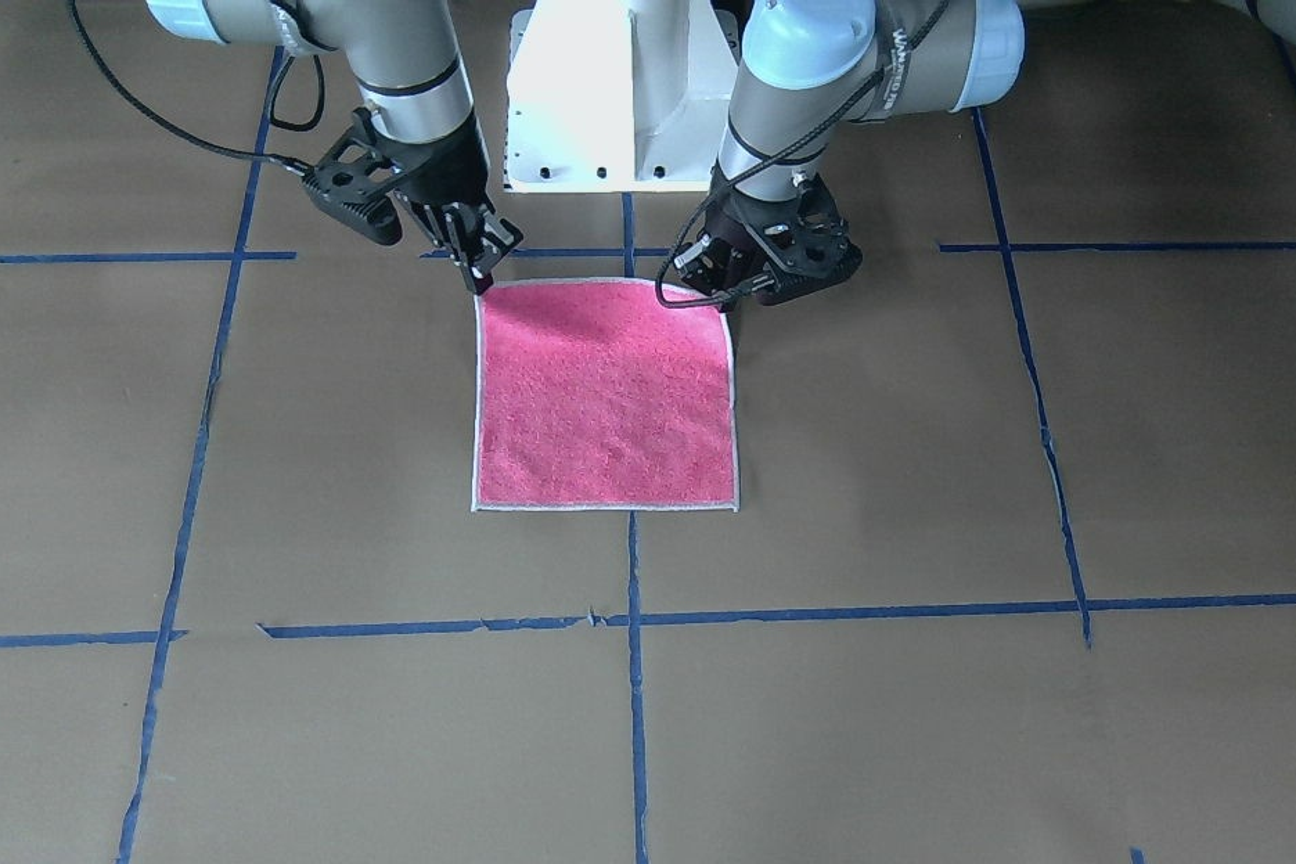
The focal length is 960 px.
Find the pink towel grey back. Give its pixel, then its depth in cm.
(591, 392), 92.3 cm
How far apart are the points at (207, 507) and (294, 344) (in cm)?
18.1
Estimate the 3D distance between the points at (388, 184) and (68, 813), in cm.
54.9
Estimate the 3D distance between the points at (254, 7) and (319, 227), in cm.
39.4
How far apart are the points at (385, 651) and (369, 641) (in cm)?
1.7
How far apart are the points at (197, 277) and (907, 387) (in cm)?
72.0
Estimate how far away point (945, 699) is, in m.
0.82
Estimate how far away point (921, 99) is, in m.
0.65
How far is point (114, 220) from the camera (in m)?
0.98
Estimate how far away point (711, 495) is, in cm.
88.1
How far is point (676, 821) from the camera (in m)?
0.77
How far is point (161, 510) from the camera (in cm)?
85.3
